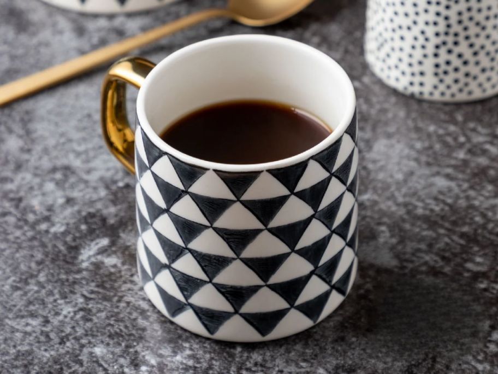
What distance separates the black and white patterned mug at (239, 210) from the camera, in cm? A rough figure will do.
approx. 40 cm
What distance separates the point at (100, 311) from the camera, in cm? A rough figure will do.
approx. 47 cm
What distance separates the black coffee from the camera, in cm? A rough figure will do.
approx. 46 cm
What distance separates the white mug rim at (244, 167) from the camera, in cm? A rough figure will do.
approx. 39 cm
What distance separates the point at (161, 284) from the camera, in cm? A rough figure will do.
approx. 44 cm
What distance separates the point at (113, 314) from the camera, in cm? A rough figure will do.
approx. 46 cm
